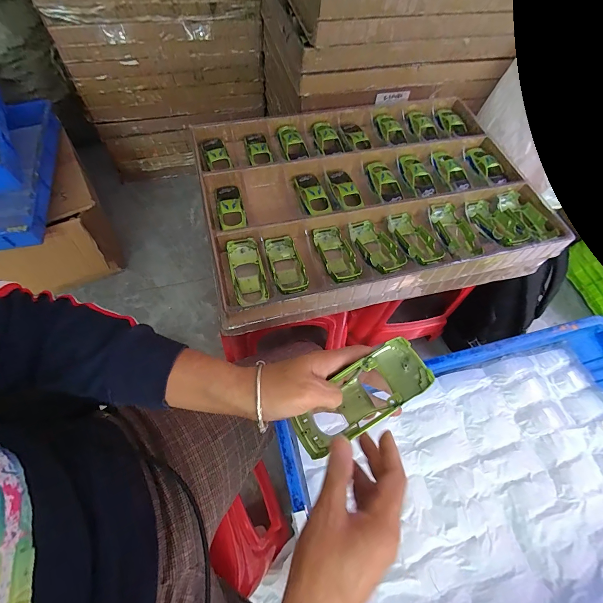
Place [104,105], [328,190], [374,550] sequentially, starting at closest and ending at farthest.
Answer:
[374,550] < [328,190] < [104,105]

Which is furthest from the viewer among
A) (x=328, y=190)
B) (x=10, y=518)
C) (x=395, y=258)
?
(x=328, y=190)

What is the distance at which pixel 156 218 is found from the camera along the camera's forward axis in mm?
1236

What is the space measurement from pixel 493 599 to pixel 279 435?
1.042ft

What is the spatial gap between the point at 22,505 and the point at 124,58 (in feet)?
4.145

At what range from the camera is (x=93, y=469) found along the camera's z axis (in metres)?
0.306

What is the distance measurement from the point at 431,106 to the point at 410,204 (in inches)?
13.92

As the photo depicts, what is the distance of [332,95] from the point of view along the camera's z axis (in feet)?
2.677

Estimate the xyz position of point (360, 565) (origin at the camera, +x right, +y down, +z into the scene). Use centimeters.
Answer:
(3.9, 17.7, 20.6)

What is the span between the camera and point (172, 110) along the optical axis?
3.820ft

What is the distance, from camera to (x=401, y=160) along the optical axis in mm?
675

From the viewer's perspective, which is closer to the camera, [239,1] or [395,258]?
[395,258]

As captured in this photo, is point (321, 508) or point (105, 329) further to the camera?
point (105, 329)

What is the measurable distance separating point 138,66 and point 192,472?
1.238 meters

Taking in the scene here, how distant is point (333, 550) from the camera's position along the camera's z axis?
0.676 feet

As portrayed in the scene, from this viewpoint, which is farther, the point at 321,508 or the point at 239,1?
the point at 239,1

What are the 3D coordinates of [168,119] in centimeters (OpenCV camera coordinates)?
(-51.0, -69.9, 118.2)

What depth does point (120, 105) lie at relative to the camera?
110.1cm

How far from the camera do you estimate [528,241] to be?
0.568 metres

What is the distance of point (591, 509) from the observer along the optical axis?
1.382ft

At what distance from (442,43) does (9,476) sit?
43.45 inches

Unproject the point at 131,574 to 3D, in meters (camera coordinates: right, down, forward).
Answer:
(-0.158, 0.253, 0.286)

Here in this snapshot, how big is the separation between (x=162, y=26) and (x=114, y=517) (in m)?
1.270
